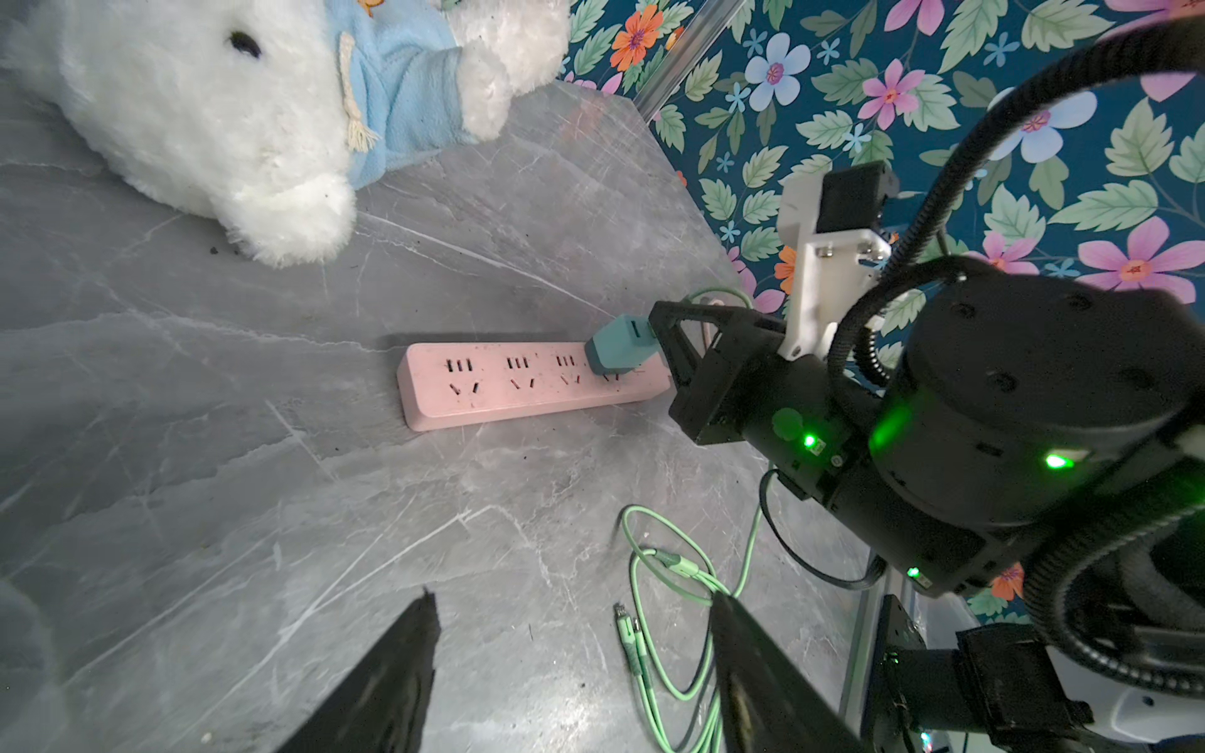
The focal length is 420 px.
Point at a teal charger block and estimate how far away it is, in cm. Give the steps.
Location: (621, 346)
Opposite edges: (609, 324), (632, 370)
Apparent size = √((632 - 609)² + (370 - 324)²) = 51 px
True size ≈ 3.7 cm
Depth = focal length · true size / apparent size = 420 · 3.7 / 51 = 30.5 cm
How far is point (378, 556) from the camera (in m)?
0.215
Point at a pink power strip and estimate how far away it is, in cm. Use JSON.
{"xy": [462, 383], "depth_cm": 25.3}
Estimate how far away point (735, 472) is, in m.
0.439
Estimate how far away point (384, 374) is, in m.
0.256
